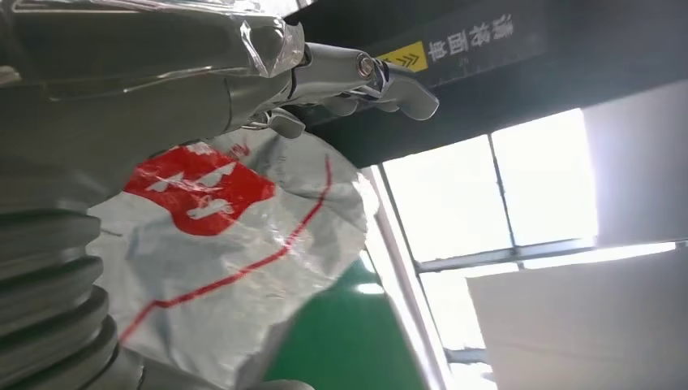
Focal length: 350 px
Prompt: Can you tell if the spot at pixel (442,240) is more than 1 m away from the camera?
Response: yes

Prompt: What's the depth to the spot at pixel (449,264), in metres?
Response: ~2.416 m

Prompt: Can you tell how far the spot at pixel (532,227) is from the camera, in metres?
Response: ~2.171 m

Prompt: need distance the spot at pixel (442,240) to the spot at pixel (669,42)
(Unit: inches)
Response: ~90.2 in

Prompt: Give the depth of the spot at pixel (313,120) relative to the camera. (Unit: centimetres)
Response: ~32.6 cm

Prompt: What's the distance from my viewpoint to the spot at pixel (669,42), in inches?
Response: ~9.2 in

